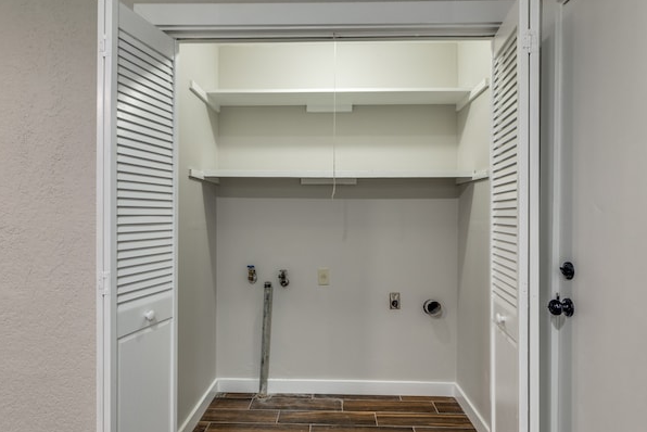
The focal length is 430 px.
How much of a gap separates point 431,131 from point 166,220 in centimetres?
186

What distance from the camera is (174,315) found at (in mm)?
1891

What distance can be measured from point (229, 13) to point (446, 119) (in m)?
1.66

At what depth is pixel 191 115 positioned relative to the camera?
244 cm

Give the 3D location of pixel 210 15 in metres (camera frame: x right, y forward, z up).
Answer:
(-0.47, 1.80, 0.83)

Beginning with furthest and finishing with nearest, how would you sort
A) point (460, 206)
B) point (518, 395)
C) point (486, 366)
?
point (460, 206) > point (486, 366) > point (518, 395)

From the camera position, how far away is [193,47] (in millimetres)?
2477

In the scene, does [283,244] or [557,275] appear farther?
[283,244]

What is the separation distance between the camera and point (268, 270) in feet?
9.79

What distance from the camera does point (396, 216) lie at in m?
2.94

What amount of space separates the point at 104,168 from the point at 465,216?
2.08 m

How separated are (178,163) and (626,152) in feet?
5.84

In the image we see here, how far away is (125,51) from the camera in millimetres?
1546

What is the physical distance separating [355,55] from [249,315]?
1918 millimetres

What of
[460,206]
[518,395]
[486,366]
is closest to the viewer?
[518,395]

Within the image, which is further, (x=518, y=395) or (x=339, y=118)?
(x=339, y=118)

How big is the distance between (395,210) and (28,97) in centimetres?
211

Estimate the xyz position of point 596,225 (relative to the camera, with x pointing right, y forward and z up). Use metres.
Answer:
(0.86, 1.35, -0.03)

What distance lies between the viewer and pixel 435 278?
9.60 feet

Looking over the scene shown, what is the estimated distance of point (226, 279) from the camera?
300 cm

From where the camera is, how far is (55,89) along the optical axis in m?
1.83

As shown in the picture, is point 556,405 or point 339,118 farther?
point 339,118

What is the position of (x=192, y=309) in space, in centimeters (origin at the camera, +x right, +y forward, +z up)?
(-76, 249, -54)
